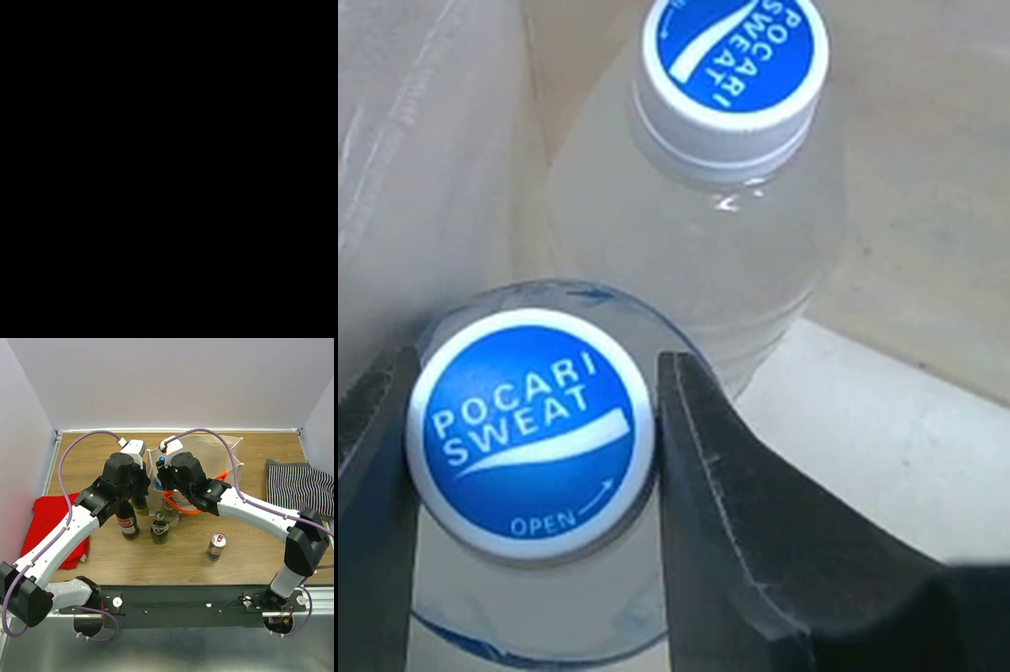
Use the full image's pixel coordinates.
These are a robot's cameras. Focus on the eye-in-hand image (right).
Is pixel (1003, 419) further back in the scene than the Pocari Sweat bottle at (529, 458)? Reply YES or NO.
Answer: YES
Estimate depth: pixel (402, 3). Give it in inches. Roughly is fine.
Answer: 5 inches
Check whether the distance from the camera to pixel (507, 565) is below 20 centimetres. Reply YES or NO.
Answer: YES
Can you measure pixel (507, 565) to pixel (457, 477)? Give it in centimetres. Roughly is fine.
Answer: 1 centimetre
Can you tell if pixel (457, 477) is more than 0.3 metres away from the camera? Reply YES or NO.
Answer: NO
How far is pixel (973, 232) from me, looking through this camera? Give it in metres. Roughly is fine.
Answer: 0.29 metres
